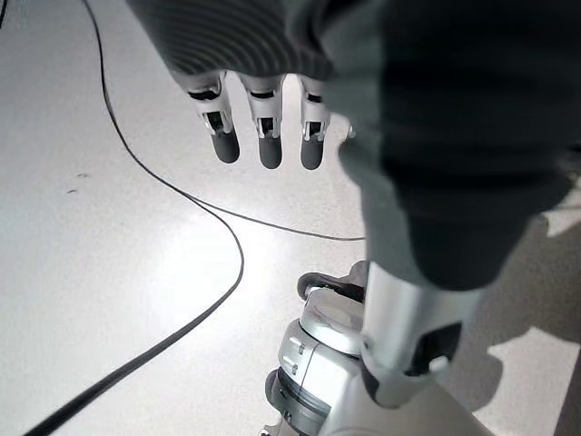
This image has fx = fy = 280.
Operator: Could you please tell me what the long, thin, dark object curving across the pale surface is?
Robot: A cable
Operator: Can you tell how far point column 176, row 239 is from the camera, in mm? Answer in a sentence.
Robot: Looking through the camera, point column 176, row 239 is about 623 millimetres away.
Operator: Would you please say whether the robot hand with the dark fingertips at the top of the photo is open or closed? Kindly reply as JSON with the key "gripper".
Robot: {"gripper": "open"}
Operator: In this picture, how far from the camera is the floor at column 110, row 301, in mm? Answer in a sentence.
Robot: The floor at column 110, row 301 appears at a camera distance of 654 millimetres.
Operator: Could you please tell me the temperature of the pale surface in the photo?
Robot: I'm sorry, but I can't tell the surface's temperature from a photo.
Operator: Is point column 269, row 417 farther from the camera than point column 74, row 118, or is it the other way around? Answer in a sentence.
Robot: Of point column 269, row 417 and point column 74, row 118, the more distant from the viewpoint is point column 74, row 118.
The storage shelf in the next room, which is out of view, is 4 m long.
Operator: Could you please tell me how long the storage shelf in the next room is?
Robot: 4 m
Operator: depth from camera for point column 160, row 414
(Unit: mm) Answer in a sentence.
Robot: The camera sees point column 160, row 414 at a depth of 629 millimetres.
